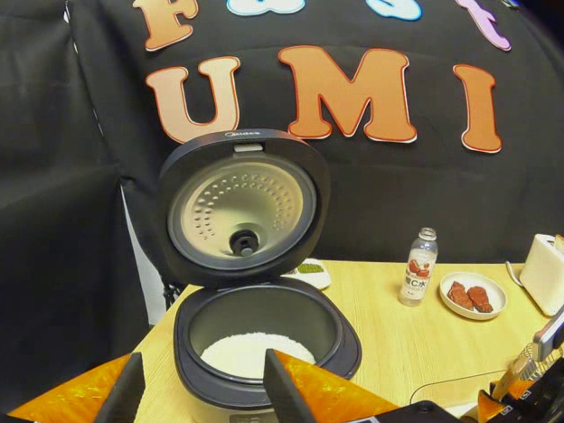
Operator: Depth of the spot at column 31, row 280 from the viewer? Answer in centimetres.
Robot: About 51.7 cm
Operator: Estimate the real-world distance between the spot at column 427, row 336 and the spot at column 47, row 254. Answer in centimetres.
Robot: About 95.9 cm
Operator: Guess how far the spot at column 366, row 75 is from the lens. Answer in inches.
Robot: About 26.6 in
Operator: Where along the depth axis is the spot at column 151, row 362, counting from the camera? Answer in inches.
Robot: About 15.7 in
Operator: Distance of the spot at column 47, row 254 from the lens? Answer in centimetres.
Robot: About 58.5 cm
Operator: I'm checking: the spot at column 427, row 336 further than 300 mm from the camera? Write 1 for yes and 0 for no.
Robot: 1
